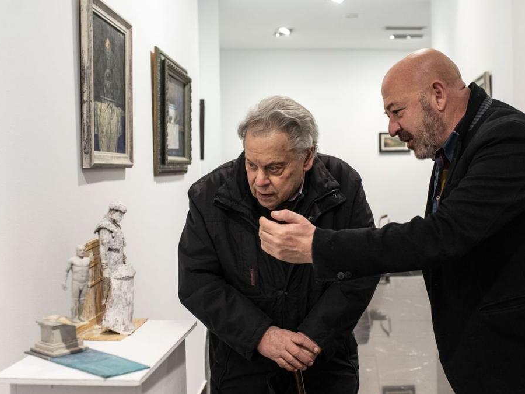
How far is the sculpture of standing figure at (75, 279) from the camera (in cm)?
210.4
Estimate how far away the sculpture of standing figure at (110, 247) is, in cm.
231.4
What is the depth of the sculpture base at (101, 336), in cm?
218.9
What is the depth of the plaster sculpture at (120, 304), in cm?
224.6
